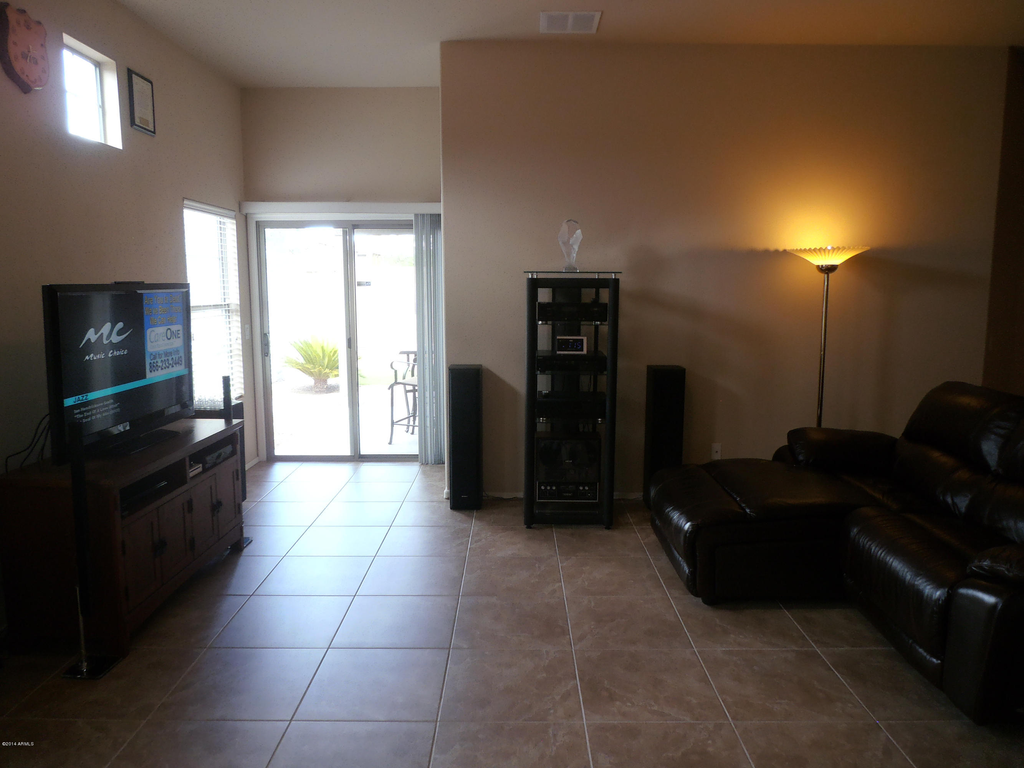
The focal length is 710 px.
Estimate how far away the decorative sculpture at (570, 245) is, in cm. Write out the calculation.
Opposite edges: (570, 219), (570, 271)
Physical span ≈ 32.3 cm
Apparent span = 271 − 219 = 52 px
Distance from the camera = focal length × physical span / apparent span = 710 × 32.3 / 52 = 441.0 cm
